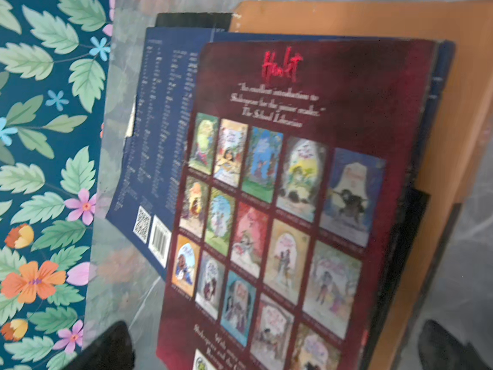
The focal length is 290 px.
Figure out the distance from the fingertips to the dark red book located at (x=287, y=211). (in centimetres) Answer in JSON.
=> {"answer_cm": 5.0}
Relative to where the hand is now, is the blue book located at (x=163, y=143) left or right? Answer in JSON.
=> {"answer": "left"}
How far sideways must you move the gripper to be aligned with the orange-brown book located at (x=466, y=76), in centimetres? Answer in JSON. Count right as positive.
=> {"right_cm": 6.8}
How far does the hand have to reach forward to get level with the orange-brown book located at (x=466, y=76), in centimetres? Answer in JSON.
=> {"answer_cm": 4.1}
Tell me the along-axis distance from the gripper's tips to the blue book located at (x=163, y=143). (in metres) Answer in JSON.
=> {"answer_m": 0.163}
